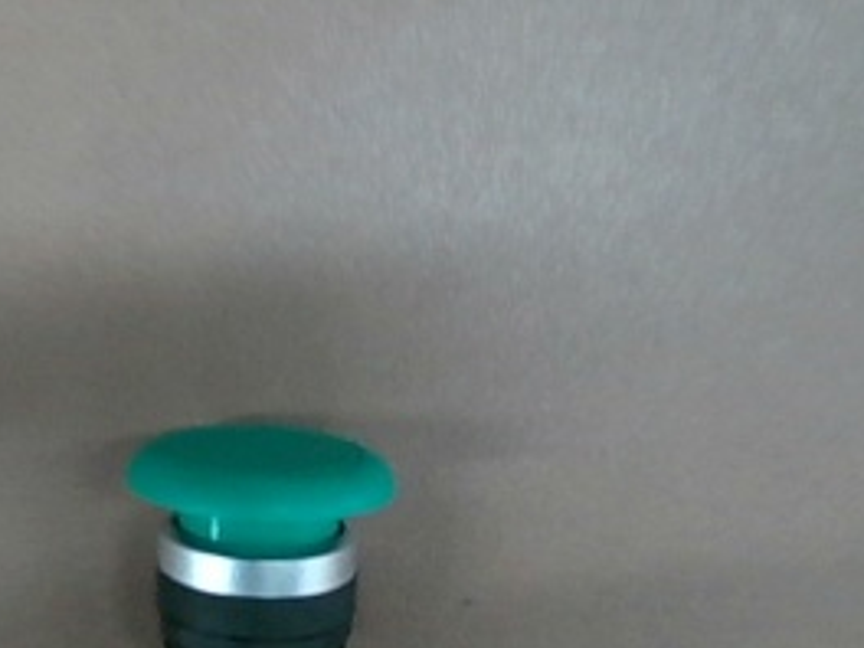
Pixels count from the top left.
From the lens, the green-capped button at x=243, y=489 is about 17.4 centimeters away.
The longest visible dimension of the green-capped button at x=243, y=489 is 3.6 centimeters.
